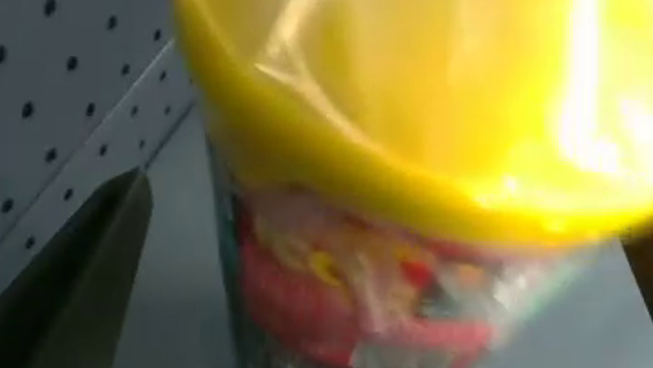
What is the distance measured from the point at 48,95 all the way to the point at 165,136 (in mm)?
99

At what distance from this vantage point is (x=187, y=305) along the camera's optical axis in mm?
263

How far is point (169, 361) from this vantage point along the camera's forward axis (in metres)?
0.249

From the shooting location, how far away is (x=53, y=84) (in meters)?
0.220

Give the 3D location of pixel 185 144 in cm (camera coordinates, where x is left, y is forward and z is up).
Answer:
(7.5, 31.9, 2.0)

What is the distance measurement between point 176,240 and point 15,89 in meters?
0.104

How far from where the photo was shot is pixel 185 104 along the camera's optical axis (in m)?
0.325

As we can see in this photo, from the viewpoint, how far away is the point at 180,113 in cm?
32.4

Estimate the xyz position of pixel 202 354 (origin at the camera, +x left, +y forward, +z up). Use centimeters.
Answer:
(5.3, 25.1, -7.3)

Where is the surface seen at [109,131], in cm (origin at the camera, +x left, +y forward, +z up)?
(9.5, 26.5, 2.2)

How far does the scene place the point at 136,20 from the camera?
257 millimetres

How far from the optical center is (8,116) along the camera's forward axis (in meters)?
0.204

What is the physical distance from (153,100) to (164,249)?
7.2cm

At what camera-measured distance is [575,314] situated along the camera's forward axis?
27.0 centimetres

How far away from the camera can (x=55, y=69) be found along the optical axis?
0.219m
